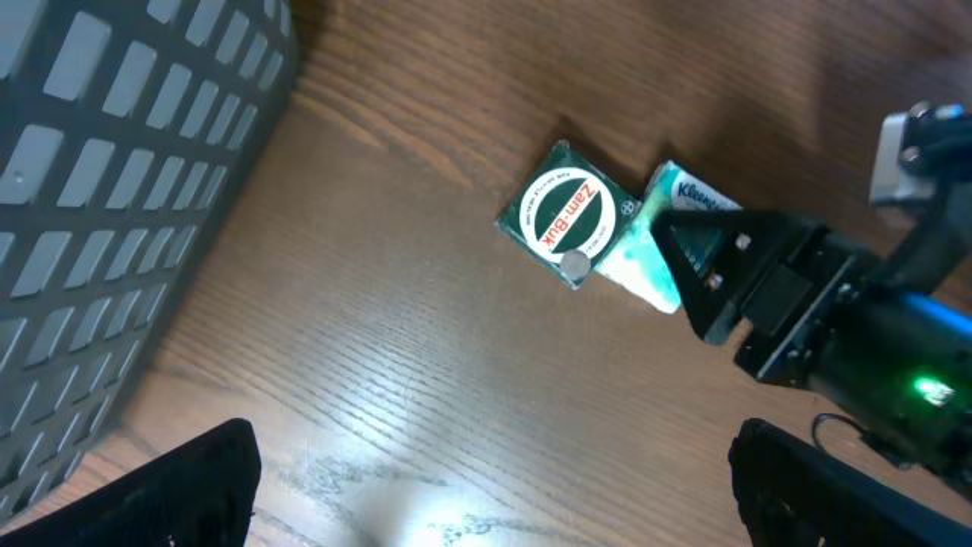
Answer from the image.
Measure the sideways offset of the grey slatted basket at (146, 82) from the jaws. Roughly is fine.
Left 12 centimeters.

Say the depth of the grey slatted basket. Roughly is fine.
17 centimeters.

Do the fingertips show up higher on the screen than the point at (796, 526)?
Yes.

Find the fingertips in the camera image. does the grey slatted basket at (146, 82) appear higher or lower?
Higher.

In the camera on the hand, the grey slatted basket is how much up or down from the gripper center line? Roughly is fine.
Up 6 centimeters.

